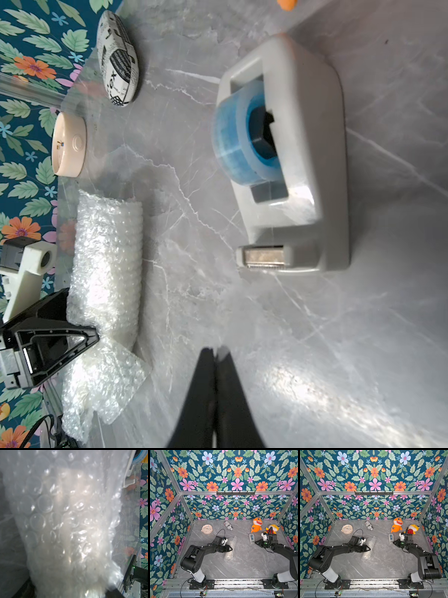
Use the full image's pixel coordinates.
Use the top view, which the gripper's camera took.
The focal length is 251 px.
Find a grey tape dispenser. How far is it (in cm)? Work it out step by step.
Location: (285, 162)
Edges: (273, 36), (287, 272)
Apparent span = √((287 - 273)² + (272 - 36)²) = 236 px
Actual span ≈ 10.8 cm
Distance = focal length × actual span / apparent span = 251 × 10.8 / 236 = 11.5 cm
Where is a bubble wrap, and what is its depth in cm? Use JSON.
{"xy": [102, 240], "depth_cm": 25.9}
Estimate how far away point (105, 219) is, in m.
0.257
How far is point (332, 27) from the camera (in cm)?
15.3
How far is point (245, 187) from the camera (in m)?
0.148
